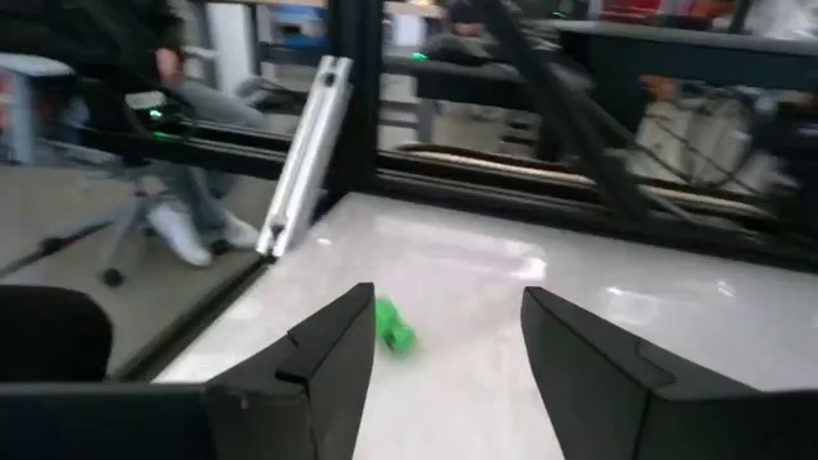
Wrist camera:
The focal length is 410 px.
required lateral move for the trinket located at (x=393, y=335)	left
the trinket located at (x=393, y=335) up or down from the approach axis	down
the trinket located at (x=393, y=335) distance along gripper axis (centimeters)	7.6
